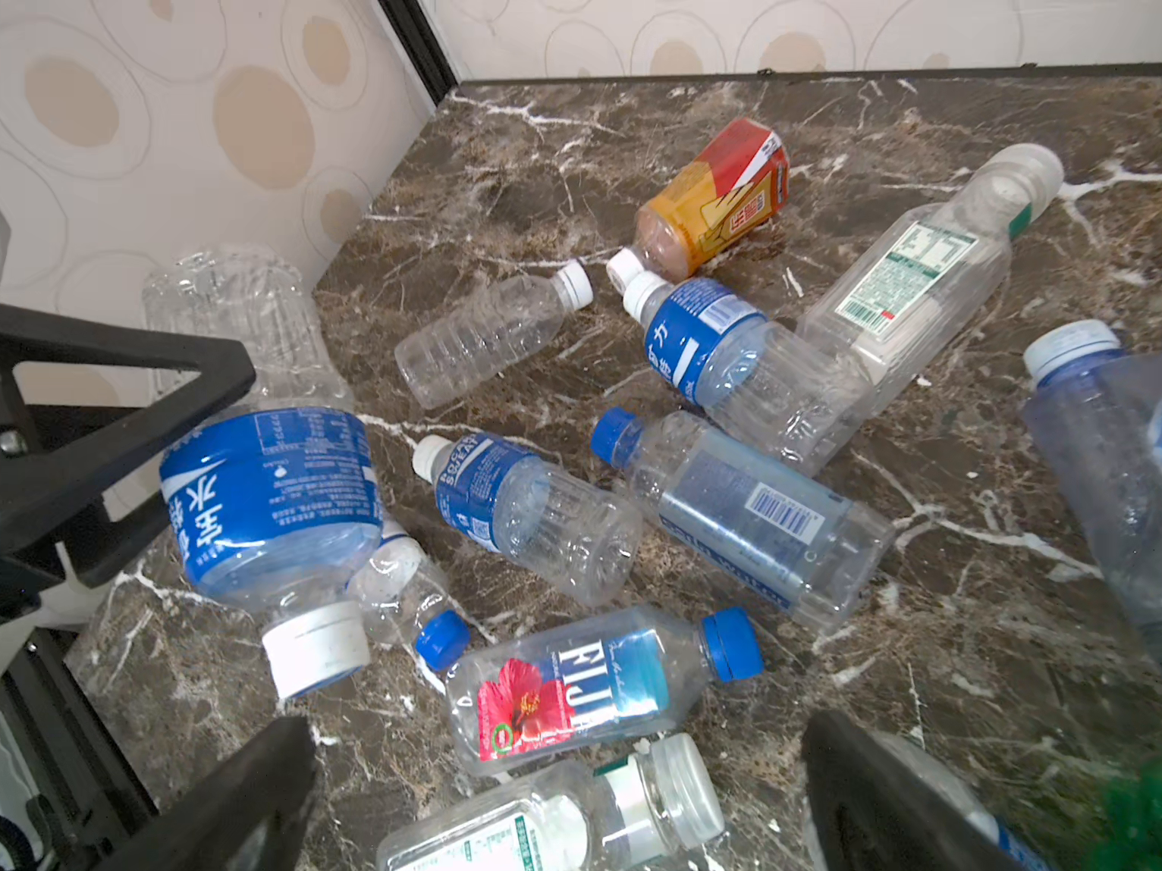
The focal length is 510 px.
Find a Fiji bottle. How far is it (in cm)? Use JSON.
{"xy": [572, 684], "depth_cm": 25.0}
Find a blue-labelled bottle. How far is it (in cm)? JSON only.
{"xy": [272, 487], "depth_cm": 16.8}
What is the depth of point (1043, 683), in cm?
23.0
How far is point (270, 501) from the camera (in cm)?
16.6
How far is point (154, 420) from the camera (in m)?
0.155
